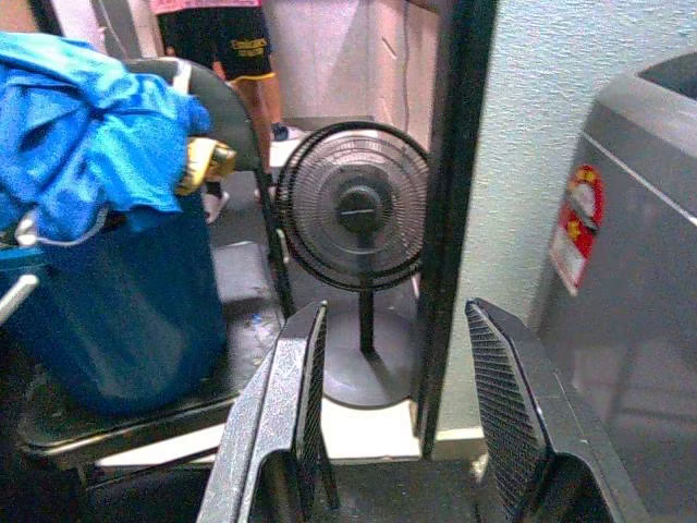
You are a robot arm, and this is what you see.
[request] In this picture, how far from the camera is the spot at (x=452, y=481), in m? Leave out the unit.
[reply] 0.841
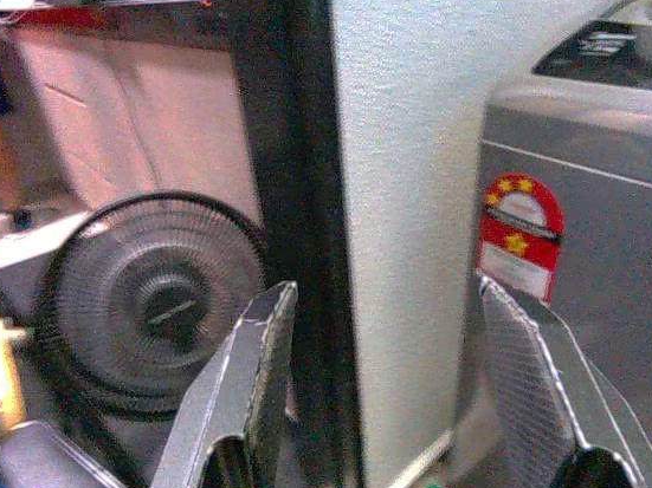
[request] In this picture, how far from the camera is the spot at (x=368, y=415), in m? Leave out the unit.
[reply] 0.684
